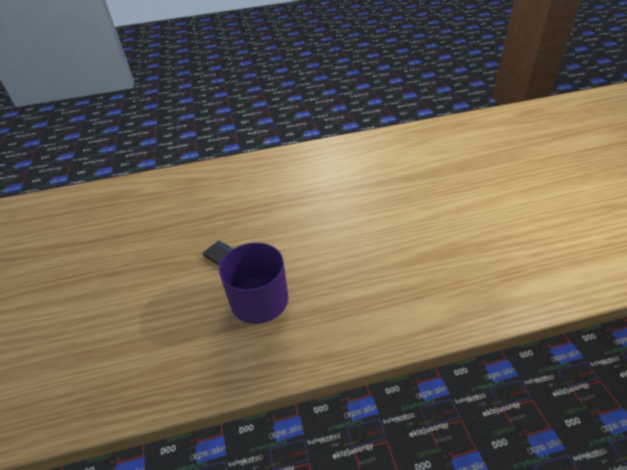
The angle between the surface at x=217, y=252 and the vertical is 90°.
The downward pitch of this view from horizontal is 43°.
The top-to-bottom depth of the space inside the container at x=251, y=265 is 0.074 metres.
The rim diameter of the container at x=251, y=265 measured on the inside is 0.089 metres.
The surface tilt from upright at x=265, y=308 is 1°.
